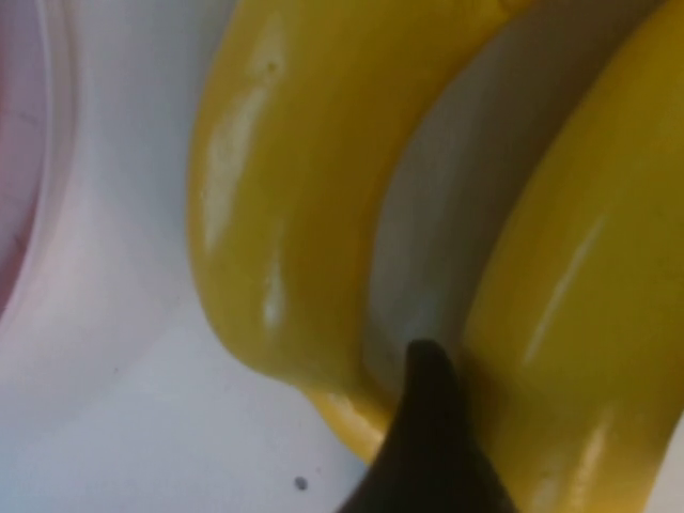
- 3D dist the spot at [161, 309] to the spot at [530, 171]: 9 cm.
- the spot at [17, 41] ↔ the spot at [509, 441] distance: 12 cm.
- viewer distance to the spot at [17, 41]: 14 cm.
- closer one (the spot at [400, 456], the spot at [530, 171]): The spot at [400, 456].
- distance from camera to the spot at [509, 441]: 10 cm.
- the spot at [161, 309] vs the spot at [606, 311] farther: The spot at [161, 309].
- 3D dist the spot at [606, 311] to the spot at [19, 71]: 12 cm.
